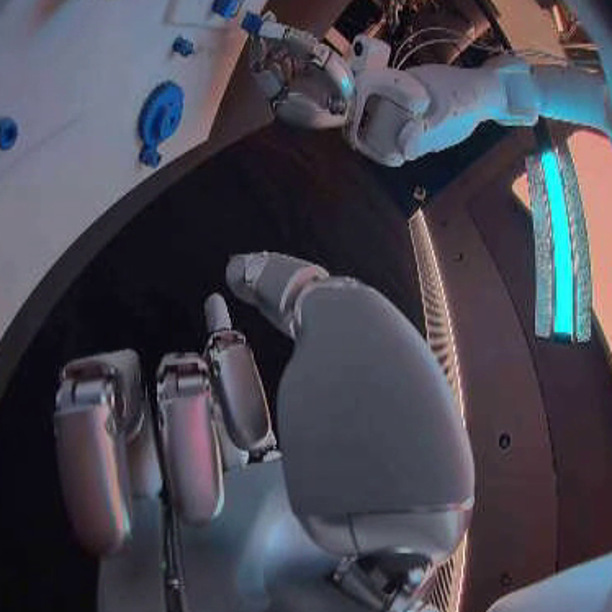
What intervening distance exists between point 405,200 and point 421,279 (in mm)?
1094

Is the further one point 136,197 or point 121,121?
point 136,197

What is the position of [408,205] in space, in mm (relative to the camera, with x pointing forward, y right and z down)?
(2677, 1351, -1072)

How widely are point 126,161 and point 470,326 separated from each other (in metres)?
1.88

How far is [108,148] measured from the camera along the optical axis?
0.14 meters

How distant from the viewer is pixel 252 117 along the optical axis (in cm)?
49.2

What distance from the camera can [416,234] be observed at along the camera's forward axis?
2.43 meters

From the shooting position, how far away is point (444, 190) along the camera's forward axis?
7.674 ft

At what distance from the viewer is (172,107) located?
170 mm

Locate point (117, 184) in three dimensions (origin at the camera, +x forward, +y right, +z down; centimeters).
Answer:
(17.7, -20.5, -11.6)

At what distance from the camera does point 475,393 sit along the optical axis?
3.780ft

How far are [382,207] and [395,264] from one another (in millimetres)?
641

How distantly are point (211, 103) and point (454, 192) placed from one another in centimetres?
280.2

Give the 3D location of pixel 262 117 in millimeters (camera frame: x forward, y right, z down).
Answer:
(564, -116, -451)

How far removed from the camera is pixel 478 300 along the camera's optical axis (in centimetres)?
143.0

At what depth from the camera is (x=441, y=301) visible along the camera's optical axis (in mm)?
1725

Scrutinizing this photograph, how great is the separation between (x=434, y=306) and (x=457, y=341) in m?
0.38

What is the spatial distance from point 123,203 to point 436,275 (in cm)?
223.3

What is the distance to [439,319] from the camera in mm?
1654
